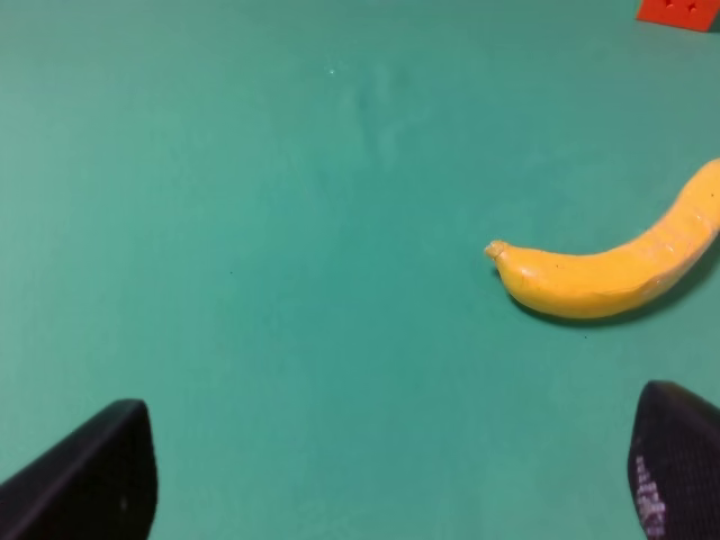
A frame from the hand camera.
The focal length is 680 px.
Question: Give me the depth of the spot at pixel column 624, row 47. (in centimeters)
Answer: Roughly 52.4cm.

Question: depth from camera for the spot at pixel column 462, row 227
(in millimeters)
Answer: About 428mm.

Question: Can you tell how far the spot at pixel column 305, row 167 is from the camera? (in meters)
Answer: 0.451m from the camera.

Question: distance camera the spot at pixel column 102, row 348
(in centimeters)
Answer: The depth is 37.8cm.

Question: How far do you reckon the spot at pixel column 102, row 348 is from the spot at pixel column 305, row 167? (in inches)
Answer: That's roughly 6.7in.

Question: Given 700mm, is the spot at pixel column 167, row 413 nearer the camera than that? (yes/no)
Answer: yes

